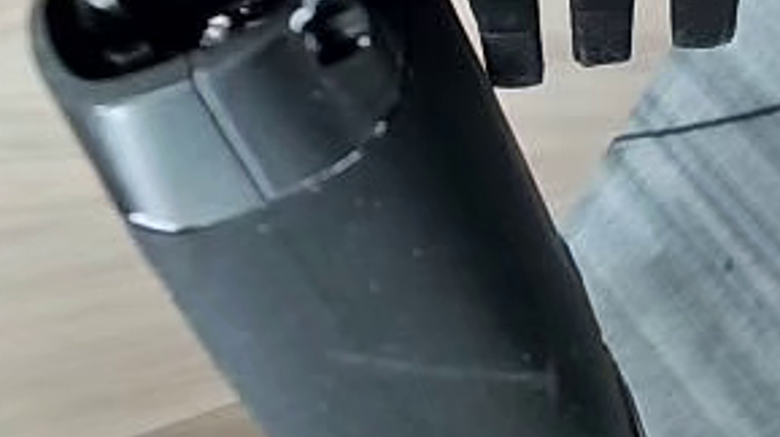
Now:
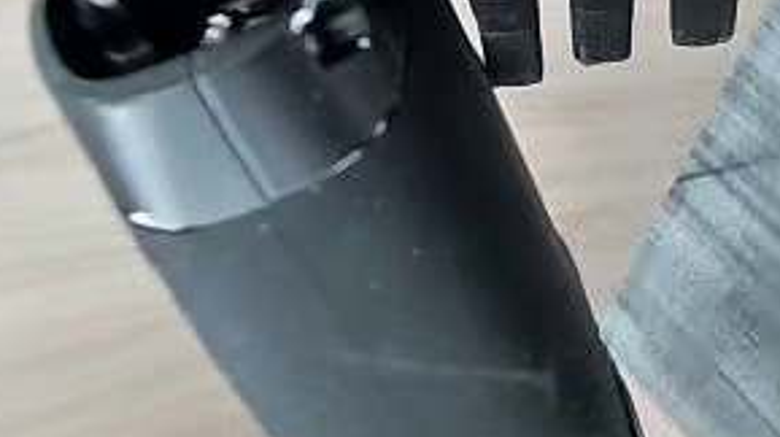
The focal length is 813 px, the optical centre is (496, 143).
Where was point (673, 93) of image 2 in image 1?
hidden
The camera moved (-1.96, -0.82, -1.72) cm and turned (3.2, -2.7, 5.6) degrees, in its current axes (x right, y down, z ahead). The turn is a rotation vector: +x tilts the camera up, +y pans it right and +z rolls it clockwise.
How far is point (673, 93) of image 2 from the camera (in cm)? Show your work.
Match in image 1: hidden, so can't triangulate
Estimated depth: about 63.7 cm
